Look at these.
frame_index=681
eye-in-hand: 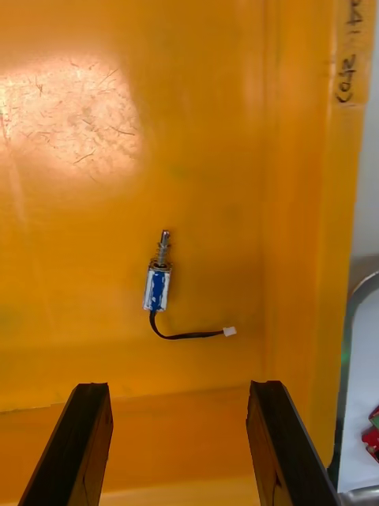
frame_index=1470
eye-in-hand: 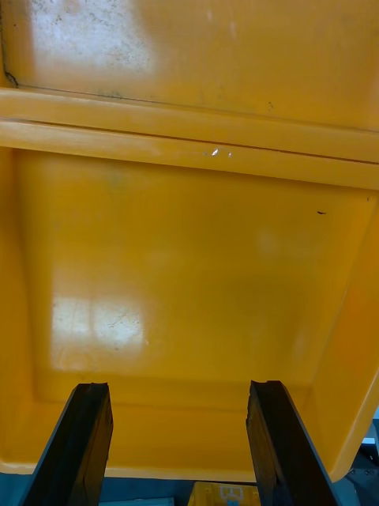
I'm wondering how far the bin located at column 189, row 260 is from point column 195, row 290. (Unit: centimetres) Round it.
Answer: ~3 cm
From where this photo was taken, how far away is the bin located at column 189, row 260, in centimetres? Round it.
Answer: Roughly 28 cm.
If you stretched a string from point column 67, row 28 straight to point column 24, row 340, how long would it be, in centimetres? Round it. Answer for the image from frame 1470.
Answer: approx 27 cm
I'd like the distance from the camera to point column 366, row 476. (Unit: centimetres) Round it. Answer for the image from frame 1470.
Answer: Close to 58 cm.
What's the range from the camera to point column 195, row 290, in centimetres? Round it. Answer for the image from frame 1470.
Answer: The depth is 29 cm.
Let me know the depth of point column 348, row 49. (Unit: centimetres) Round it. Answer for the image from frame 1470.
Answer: I'd estimate 22 cm.
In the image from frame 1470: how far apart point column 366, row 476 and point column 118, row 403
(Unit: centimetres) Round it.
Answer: Estimated: 54 cm.
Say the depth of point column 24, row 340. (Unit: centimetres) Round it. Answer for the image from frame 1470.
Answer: I'd estimate 30 cm.
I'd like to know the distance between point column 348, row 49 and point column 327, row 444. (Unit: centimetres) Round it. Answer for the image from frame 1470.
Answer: Roughly 35 cm.
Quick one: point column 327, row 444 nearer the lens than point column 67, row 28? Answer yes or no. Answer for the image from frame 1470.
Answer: no
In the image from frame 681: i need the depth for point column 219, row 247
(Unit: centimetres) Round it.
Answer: Approximately 20 cm.
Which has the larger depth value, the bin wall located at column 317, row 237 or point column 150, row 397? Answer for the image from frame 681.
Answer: That would be point column 150, row 397.
